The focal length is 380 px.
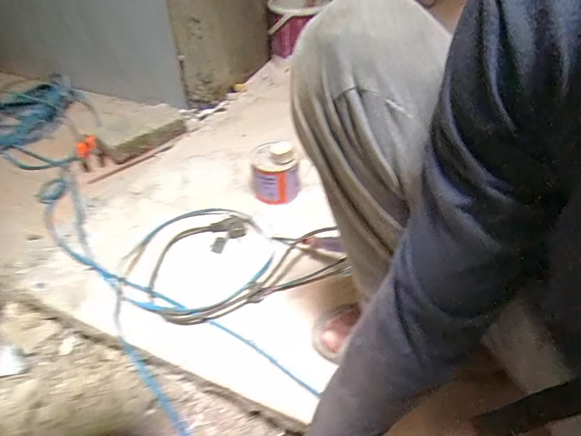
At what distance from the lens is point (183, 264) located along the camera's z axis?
27.62 inches

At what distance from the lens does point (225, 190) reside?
865mm

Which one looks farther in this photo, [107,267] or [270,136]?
[270,136]

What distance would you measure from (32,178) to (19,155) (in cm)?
14.1

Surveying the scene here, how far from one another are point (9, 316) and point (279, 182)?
1.772 ft

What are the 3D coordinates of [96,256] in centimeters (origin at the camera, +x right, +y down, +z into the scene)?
(-35.9, 7.1, 71.3)

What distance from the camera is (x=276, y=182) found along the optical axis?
76.1 centimetres

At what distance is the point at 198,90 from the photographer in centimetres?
112.5

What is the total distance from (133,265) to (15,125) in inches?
33.54

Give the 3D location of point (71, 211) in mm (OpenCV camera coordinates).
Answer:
(-491, -15, 859)

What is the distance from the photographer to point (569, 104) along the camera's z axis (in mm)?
213

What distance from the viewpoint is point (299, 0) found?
149.3 centimetres

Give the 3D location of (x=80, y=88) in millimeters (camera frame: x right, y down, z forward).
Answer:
(-720, -442, 1313)

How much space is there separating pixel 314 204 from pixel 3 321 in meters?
0.608

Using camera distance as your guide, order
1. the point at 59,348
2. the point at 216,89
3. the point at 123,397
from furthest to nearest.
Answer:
the point at 216,89 → the point at 59,348 → the point at 123,397

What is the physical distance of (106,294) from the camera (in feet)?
2.135

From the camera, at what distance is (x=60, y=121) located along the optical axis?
120.5 centimetres

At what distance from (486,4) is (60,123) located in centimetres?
129.7

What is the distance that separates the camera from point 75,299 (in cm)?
65.0

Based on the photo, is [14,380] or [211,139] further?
[211,139]

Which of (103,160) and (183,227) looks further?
(103,160)

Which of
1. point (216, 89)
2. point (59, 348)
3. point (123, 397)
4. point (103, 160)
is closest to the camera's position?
point (123, 397)

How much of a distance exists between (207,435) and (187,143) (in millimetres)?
697
